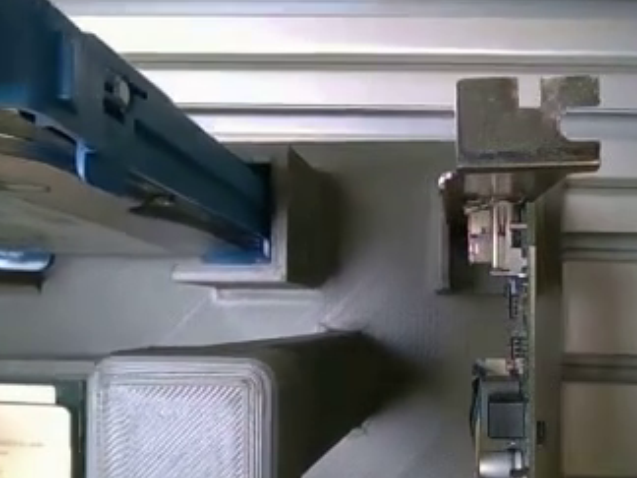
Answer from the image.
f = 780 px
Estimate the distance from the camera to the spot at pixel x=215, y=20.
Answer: About 275 millimetres.
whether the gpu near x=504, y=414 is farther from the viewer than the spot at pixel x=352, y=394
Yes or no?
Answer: No.
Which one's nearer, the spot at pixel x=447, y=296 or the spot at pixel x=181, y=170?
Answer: The spot at pixel x=181, y=170.
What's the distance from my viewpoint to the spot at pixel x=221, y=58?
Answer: About 273 millimetres.
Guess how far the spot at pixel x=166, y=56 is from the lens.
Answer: About 277 millimetres.
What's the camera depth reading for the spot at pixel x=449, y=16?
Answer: About 259 millimetres.
